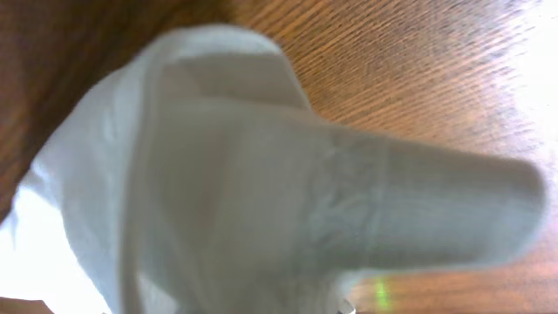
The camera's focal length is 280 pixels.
Where along the depth axis is the spot at pixel x=78, y=61, counting from the camera (inches)?
5.4 inches
Does the spot at pixel x=304, y=92 appear deeper in the image than the spot at pixel x=450, y=26?
yes
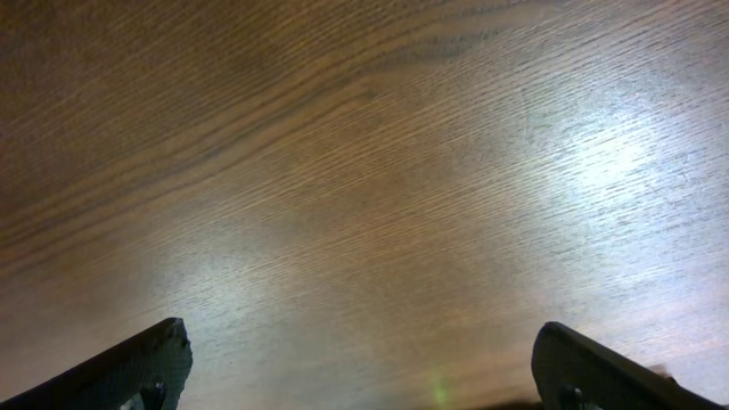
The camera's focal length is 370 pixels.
Where along the depth axis is the spot at pixel x=206, y=390, counting from the camera (inches)?
13.2 inches
